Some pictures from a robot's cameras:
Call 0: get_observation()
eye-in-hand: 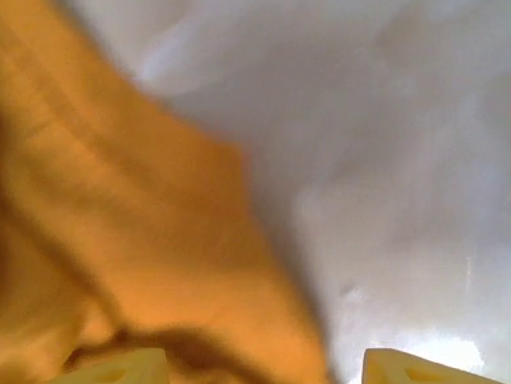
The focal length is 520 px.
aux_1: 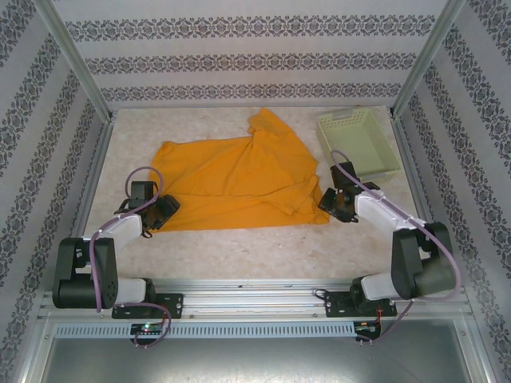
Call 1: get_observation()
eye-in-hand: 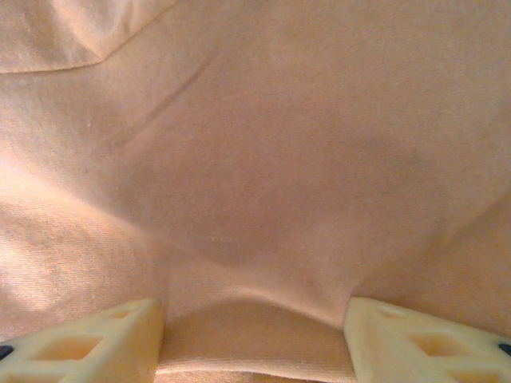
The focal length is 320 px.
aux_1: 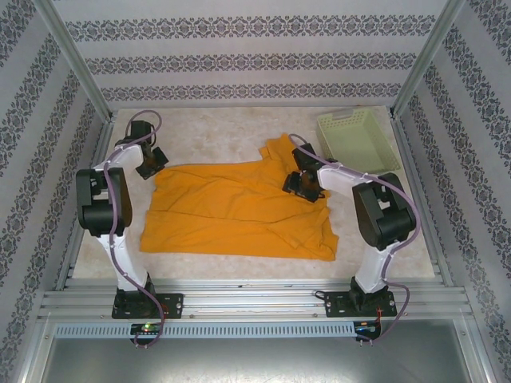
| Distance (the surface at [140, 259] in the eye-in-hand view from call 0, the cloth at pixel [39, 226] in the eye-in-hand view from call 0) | 2.6 centimetres |
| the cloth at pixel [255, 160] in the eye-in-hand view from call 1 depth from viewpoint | 9.0 centimetres |
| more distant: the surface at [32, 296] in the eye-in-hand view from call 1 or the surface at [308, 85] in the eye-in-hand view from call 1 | the surface at [32, 296] in the eye-in-hand view from call 1 |
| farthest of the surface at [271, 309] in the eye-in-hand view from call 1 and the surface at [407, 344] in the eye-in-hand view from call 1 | the surface at [271, 309] in the eye-in-hand view from call 1 |
